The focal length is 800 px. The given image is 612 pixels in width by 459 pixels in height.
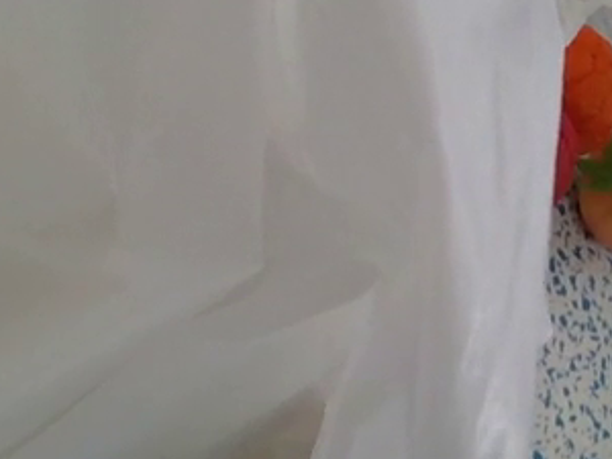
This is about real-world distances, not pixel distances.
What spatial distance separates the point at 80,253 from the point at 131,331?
0.027 meters

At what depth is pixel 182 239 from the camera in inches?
9.51

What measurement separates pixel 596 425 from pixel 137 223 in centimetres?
24.2

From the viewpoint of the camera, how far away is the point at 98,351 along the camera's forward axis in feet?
0.753

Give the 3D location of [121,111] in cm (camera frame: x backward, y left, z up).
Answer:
(-23.8, 5.4, 3.5)

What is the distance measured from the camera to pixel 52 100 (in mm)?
236

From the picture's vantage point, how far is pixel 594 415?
36.8 centimetres

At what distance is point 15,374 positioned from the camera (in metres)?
0.217

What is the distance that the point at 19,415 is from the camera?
214mm

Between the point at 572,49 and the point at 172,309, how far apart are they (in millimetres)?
207

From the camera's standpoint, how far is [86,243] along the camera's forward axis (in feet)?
0.779

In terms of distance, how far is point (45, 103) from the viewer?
0.773 feet

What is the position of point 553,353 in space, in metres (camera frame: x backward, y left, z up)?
(-0.360, -0.113, -0.056)

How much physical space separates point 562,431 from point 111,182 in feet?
0.749

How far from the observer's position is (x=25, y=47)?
235 mm

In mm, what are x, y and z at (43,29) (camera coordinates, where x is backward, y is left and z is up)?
(-236, 77, 59)
